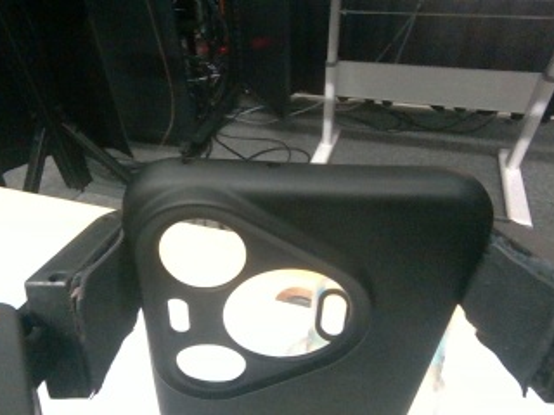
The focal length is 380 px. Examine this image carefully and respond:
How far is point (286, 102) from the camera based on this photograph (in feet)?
5.377

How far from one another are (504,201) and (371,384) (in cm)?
157.1

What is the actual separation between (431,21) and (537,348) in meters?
1.826

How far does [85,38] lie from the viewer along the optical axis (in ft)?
4.058

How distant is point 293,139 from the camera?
1823 millimetres

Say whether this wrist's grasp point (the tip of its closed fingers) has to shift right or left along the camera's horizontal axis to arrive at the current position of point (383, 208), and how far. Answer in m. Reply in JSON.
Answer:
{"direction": "right", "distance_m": 0.018}

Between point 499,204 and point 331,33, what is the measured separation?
894 millimetres

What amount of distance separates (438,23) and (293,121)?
76.3cm

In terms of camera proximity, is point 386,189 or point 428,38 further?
point 428,38

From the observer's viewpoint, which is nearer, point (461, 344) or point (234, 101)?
point (461, 344)

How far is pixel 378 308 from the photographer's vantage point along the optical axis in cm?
8.6

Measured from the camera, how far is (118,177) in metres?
1.498

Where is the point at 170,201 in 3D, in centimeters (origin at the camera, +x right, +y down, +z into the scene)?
(-2.1, -0.1, 7.3)

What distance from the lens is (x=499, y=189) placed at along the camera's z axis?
59.00 inches

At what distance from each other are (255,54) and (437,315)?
1838 millimetres

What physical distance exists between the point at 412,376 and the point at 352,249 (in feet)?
0.139

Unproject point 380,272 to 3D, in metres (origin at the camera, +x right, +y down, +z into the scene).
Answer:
(0.022, 0.014, 0.082)

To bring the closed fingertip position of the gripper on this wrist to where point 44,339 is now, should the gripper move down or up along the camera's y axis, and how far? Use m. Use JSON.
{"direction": "down", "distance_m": 0.018}

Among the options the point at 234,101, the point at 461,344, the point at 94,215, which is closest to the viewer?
the point at 461,344

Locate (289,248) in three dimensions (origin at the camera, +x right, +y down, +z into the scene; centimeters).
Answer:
(0.3, 0.8, 7.8)

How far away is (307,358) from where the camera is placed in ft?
0.300

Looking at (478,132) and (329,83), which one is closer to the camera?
(329,83)

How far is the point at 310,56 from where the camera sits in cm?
191.4

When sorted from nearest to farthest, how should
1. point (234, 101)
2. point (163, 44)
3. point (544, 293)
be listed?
point (544, 293) < point (163, 44) < point (234, 101)

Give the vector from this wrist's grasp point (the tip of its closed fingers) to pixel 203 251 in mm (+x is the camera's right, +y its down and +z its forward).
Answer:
(-90, 45, 326)

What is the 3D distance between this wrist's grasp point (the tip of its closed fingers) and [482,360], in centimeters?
29.4

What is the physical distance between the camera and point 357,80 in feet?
5.007
